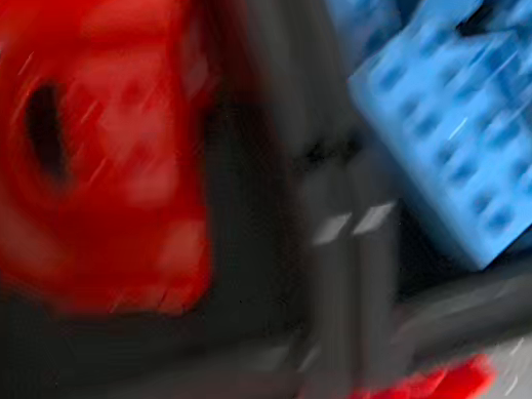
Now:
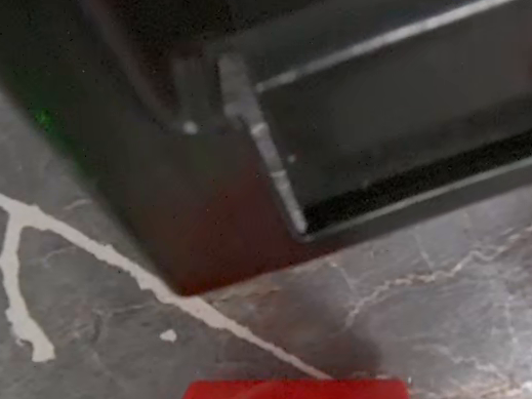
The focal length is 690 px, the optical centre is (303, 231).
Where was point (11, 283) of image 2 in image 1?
out of view
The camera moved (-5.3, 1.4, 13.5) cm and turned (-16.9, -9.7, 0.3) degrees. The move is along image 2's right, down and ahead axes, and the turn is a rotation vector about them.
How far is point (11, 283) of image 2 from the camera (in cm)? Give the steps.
Match in image 1: out of view, so can't triangulate
Depth by eye ~ 10.6 cm
